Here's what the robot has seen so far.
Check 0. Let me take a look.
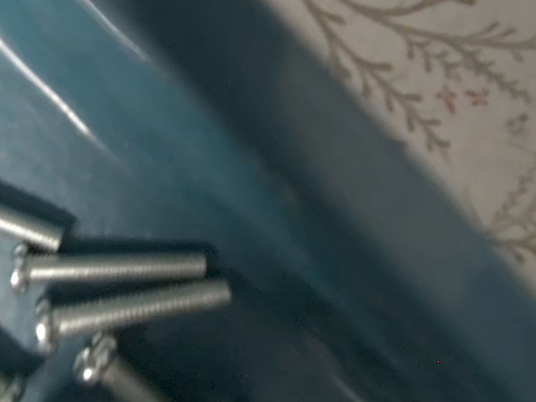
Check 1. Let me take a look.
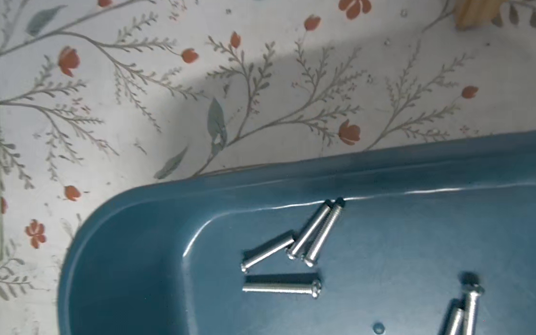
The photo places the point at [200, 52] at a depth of 7.7 inches.
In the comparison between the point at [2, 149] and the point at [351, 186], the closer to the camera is the point at [351, 186].
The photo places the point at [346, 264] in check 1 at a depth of 6.3 inches.
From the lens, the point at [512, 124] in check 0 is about 4.6 inches away.
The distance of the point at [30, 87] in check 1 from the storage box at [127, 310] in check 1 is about 6.2 inches.
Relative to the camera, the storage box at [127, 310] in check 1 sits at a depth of 6.1 inches.
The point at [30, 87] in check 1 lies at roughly 9.2 inches from the camera.
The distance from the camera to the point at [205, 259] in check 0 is 3.9 inches.
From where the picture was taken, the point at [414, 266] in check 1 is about 5.9 inches away.
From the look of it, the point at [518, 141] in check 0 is 4.6 inches from the camera.
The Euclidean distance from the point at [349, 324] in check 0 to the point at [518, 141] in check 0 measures 1.9 inches.
